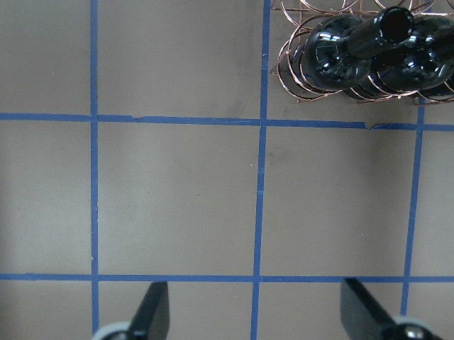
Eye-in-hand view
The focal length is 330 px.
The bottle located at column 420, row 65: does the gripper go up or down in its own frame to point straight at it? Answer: In the tool frame, pointing straight at the bottle located at column 420, row 65 requires the gripper to move up.
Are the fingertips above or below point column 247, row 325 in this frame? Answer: In the frame, the fingertips are above point column 247, row 325.
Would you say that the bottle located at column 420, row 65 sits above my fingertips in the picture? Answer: Yes.
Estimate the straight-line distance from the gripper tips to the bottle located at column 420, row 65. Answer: The gap between the jaw tips and the bottle located at column 420, row 65 is about 27.9 cm.
